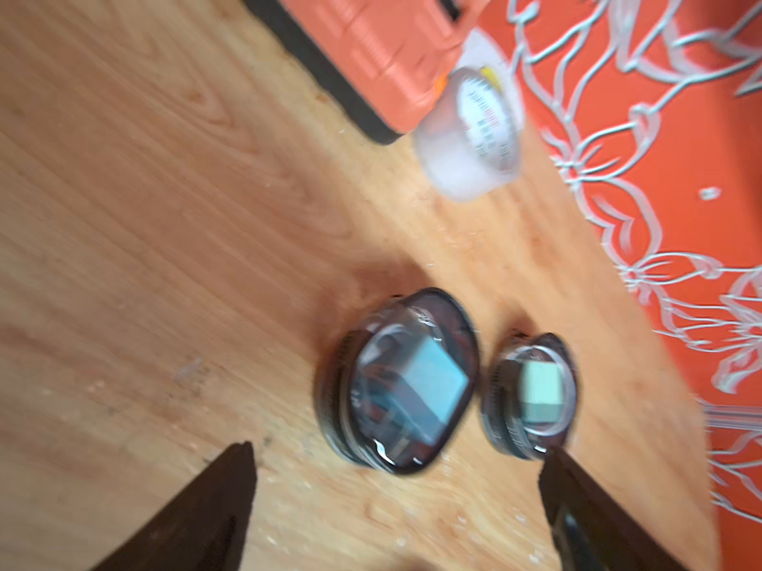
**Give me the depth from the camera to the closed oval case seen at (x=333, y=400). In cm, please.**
Somewhere near 16.6 cm.

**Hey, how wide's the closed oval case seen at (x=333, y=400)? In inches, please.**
It's about 3.3 in across.

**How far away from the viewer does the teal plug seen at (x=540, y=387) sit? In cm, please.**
Close to 26.7 cm.

